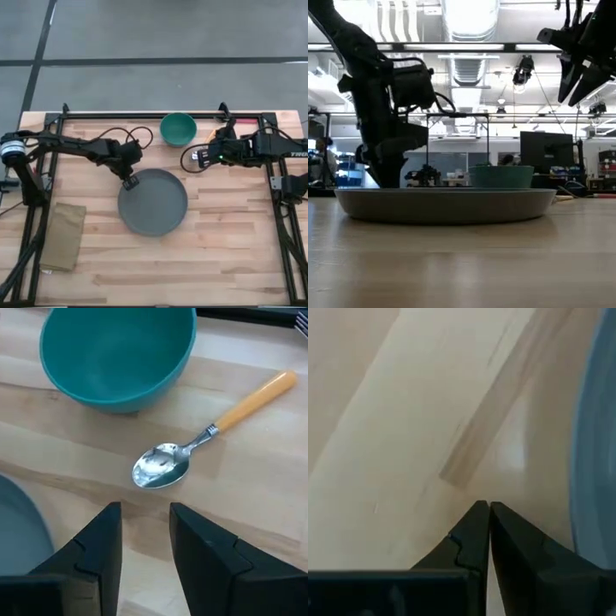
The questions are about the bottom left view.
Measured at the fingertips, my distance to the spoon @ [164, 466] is 7 inches.
